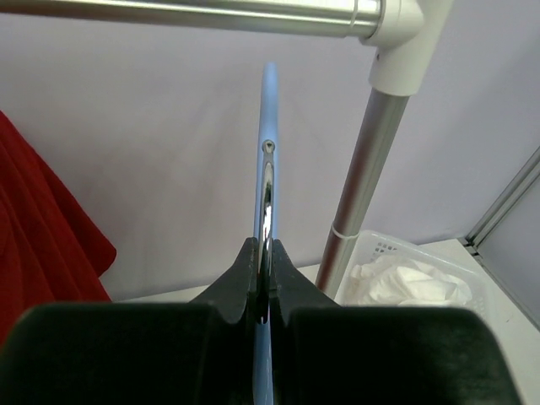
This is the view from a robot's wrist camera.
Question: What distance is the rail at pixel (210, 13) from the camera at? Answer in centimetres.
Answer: About 12.3 cm.

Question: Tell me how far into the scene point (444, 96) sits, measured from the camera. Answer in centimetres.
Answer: It's roughly 49.5 cm from the lens.

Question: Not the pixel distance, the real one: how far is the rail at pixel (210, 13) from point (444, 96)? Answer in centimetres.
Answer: approx 47.8 cm

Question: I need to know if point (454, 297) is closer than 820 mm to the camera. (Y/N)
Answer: Y

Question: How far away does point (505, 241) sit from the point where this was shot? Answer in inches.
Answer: The camera is 31.0 in from point (505, 241).

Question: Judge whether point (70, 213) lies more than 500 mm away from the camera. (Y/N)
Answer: N

